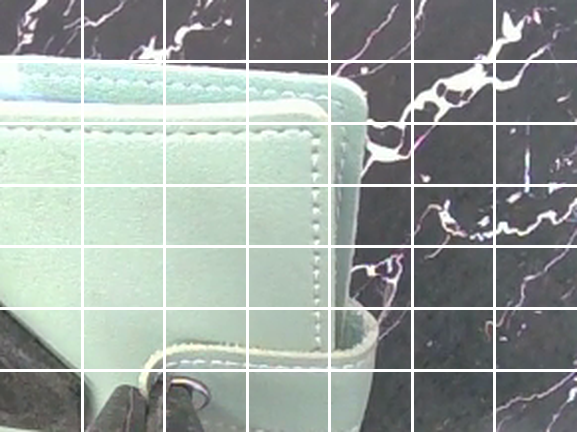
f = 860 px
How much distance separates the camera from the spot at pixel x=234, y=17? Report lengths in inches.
17.5
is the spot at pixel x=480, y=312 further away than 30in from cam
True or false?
False.
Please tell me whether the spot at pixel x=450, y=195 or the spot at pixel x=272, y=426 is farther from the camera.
spot at pixel x=450, y=195
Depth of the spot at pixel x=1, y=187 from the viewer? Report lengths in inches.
5.2
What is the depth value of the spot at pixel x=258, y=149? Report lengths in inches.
4.8
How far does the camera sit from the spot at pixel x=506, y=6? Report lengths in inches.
15.0
